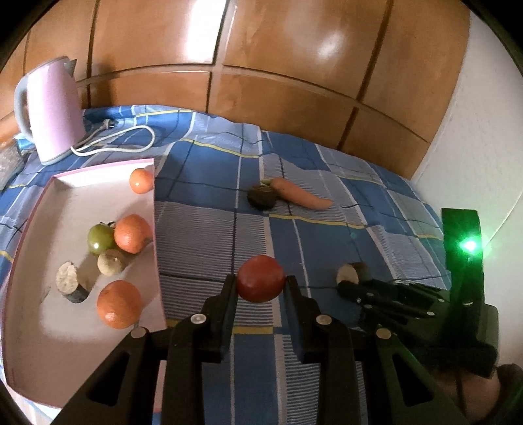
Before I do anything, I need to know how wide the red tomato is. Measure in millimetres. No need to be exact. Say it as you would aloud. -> Twenty-nine millimetres.
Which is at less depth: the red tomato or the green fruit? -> The red tomato.
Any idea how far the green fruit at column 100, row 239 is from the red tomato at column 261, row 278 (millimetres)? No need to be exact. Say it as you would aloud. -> One hundred fifty-seven millimetres.
